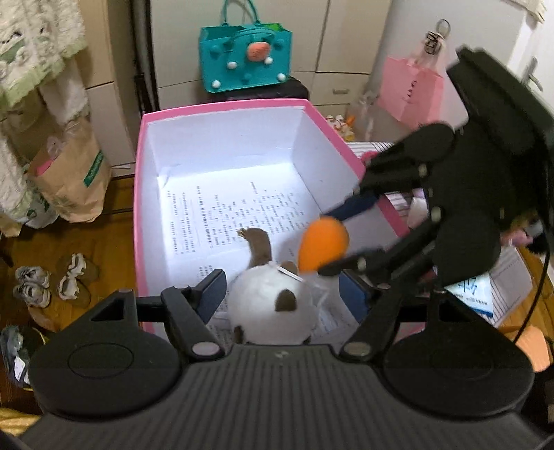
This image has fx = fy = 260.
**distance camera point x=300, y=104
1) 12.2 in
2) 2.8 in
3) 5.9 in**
1)

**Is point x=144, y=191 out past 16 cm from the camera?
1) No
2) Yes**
2)

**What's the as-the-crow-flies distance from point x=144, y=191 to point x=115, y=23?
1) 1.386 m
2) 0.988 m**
2)

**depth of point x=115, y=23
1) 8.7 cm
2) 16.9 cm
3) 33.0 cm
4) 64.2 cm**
4)

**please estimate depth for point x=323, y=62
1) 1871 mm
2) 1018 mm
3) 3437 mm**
2)

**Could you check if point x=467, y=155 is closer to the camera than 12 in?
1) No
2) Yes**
2)

